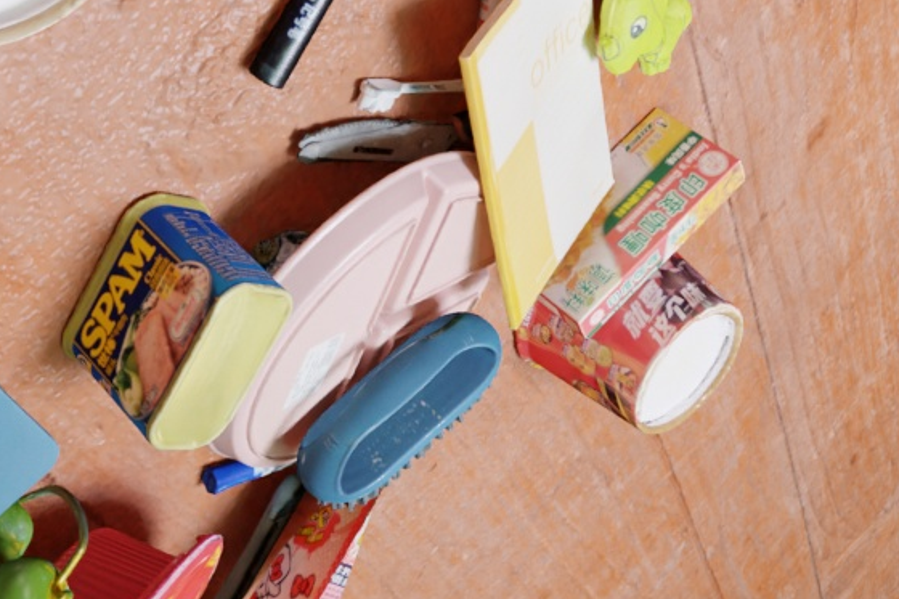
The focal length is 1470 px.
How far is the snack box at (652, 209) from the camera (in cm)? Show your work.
Edges: (702, 136), (534, 310)
Real size across the line of sight: about 16.1 cm
Size in the image = sqrt((702 - 534)^2 + (310 - 136)^2) = 242 px
Depth = focal length * real size / size in the image = 1470 * 16.1 / 242 = 97.8 cm
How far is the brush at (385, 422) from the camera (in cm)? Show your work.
Edges: (308, 493), (491, 324)
Real size across the line of sight: about 14.3 cm
Size in the image = sqrt((491 - 308)^2 + (493 - 324)^2) = 249 px
Depth = focal length * real size / size in the image = 1470 * 14.3 / 249 = 84.4 cm
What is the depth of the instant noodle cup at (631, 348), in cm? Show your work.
Edges: (543, 298), (690, 414)
Real size across the line of sight: about 13.2 cm
Size in the image = sqrt((690 - 543)^2 + (414 - 298)^2) = 187 px
Depth = focal length * real size / size in the image = 1470 * 13.2 / 187 = 103.8 cm
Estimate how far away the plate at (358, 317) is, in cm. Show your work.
Edges: (211, 444), (483, 208)
Real size across the line of sight: about 20.8 cm
Size in the image = sqrt((483 - 211)^2 + (444 - 208)^2) = 360 px
Depth = focal length * real size / size in the image = 1470 * 20.8 / 360 = 84.9 cm
